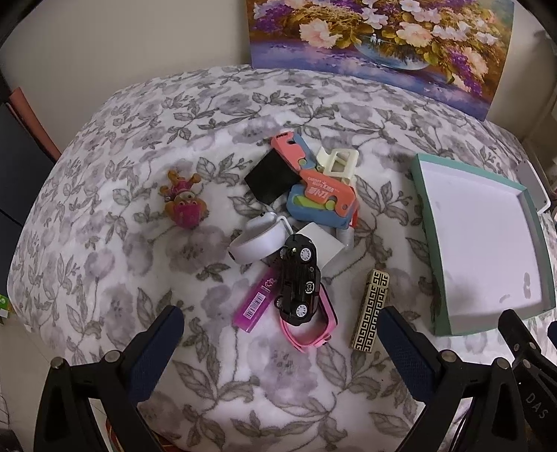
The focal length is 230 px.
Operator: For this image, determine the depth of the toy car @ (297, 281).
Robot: The camera is 17.5 cm from the toy car @ (297, 281).
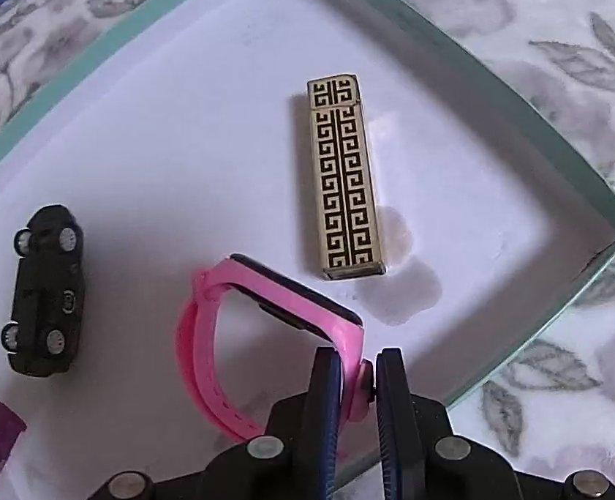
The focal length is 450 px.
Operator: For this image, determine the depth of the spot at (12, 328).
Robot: The camera is 16.6 cm from the spot at (12, 328).
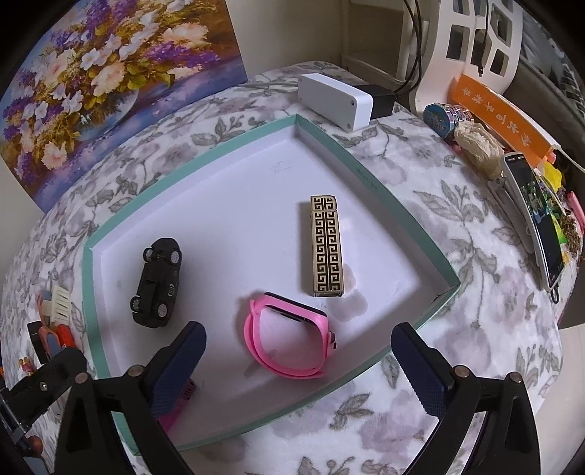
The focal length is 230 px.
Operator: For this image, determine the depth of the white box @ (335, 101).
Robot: The camera is 21.7 cm from the white box @ (335, 101).
